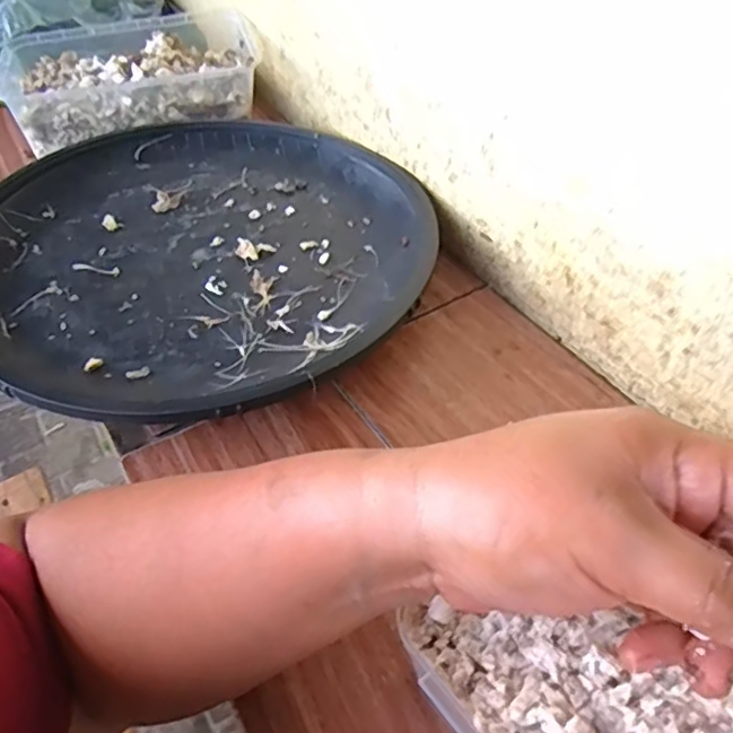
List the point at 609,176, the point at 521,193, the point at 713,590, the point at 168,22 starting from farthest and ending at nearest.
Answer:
1. the point at 168,22
2. the point at 521,193
3. the point at 609,176
4. the point at 713,590

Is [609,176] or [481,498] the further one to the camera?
[609,176]

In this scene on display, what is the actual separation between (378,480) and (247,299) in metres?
0.276

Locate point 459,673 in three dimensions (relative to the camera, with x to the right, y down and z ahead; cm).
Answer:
(3.5, 12.0, 25.6)

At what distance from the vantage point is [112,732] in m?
0.319

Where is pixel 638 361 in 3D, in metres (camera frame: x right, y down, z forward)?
(0.174, -0.003, 0.439)

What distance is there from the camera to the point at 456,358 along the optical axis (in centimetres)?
47.1

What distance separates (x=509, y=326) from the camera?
0.496 meters

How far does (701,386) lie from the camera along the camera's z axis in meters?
0.405

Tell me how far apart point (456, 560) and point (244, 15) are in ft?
2.220

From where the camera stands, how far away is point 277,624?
250mm

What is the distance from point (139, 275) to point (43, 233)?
11.2 centimetres

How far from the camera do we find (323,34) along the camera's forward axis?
1.930 feet

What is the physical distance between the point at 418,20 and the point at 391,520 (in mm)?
410

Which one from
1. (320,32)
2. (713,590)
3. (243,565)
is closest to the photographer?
(713,590)

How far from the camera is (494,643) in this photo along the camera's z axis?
0.264 meters

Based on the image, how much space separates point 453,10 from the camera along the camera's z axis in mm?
452

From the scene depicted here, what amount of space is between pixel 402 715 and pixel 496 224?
1.103ft

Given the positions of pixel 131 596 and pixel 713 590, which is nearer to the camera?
pixel 713 590

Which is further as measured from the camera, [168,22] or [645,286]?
[168,22]

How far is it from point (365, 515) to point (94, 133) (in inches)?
21.90

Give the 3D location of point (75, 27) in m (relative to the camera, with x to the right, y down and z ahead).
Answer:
(-0.316, -0.366, 0.666)

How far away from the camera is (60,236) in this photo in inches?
20.50
